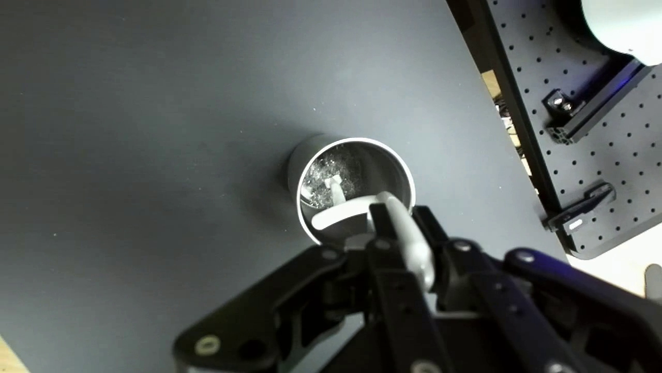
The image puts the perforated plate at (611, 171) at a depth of 0.539 m.
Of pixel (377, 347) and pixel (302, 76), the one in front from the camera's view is pixel (377, 347).
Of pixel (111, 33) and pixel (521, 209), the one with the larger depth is pixel (521, 209).
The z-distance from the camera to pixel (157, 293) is 0.488 m.
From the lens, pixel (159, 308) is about 0.491 m away.
